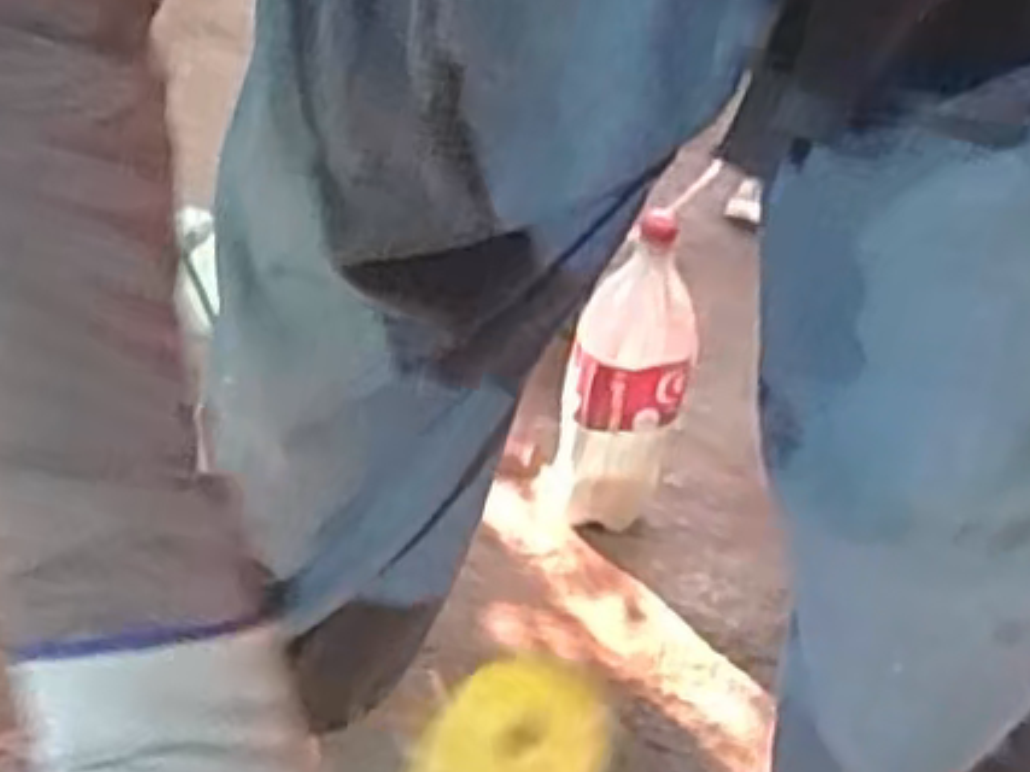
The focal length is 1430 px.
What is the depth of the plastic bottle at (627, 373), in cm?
121.0
